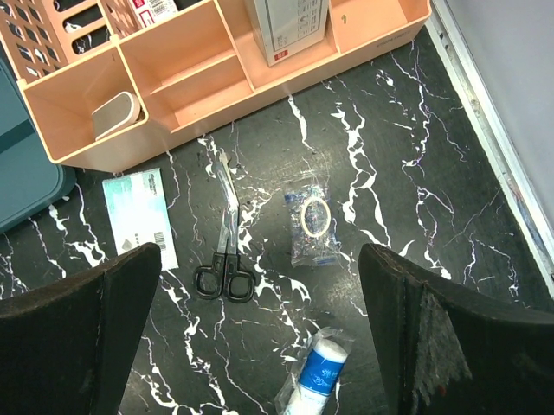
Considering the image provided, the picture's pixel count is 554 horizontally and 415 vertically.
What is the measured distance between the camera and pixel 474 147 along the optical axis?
32.1cm

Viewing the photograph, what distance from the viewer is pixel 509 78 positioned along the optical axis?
0.315m

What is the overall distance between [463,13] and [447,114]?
110mm

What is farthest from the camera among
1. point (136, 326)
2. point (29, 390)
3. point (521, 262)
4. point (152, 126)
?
point (521, 262)

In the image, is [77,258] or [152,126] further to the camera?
[77,258]

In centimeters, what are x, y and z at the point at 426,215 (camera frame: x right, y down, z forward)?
(14.2, 0.5, 32.5)

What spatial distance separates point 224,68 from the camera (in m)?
0.285

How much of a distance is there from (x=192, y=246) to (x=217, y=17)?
0.673ft

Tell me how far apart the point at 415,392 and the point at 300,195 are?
0.773 ft

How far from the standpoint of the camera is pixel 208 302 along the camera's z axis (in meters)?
0.339

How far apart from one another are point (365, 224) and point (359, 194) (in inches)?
1.14

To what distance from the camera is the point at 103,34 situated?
0.342m

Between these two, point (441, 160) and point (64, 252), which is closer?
point (441, 160)

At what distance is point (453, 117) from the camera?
322 mm

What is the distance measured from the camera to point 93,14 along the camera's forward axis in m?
0.341

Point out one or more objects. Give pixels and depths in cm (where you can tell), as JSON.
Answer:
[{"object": "ring", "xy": [312, 216]}, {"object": "blue-white bandage roll", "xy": [320, 376], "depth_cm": 30.3}, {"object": "scissors", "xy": [225, 251], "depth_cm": 33.5}]

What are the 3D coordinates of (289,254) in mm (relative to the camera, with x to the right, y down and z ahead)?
(12, 43, 334)

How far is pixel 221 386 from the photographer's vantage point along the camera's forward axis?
0.340 meters
